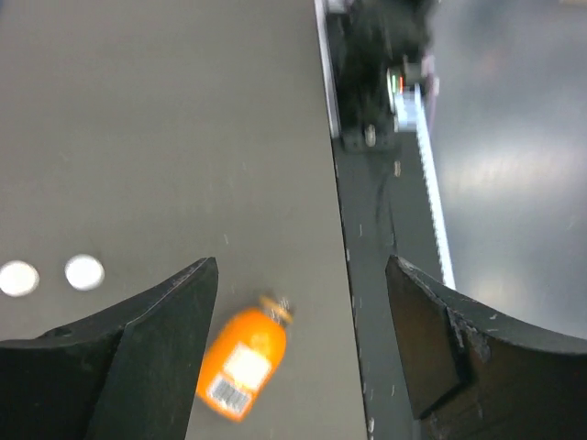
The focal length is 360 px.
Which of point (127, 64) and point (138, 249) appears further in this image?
point (127, 64)

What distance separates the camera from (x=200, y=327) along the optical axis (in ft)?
0.414

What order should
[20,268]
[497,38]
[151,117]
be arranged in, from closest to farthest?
[20,268], [151,117], [497,38]

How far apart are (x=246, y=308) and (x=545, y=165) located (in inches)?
17.49

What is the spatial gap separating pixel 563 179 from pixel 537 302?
0.586 ft

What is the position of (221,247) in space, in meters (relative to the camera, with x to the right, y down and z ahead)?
(-0.085, 0.030, 0.398)

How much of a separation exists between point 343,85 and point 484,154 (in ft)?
0.695

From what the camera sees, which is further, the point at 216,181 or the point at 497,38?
the point at 497,38

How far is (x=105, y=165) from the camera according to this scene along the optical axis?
0.394m

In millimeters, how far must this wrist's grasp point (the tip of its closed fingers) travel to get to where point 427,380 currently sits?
66

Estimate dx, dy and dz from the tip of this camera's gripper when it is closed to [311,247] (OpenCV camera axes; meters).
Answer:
(0.014, 0.013, 0.266)

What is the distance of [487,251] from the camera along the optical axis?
0.448 metres

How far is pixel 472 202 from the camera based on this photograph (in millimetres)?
459

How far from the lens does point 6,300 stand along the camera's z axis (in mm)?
352

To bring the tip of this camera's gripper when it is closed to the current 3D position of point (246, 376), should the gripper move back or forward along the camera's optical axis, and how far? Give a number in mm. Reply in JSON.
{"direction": "forward", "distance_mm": 176}

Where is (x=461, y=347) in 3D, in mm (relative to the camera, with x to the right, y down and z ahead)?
(36, 28, 79)

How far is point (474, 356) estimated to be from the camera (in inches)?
2.88

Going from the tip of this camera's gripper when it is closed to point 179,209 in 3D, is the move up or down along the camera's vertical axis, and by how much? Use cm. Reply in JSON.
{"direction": "up", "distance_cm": 3.1}

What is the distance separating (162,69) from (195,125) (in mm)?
82

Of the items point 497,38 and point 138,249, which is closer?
point 138,249

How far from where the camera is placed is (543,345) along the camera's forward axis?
63 millimetres

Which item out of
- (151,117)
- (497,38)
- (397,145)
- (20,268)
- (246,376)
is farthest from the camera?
(497,38)

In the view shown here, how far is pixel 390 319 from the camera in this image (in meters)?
0.410

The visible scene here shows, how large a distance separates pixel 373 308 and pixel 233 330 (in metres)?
0.163

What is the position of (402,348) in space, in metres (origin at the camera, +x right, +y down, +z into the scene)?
(0.037, 0.045, 0.126)

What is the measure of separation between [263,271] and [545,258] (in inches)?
14.32

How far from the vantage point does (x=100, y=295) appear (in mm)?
367
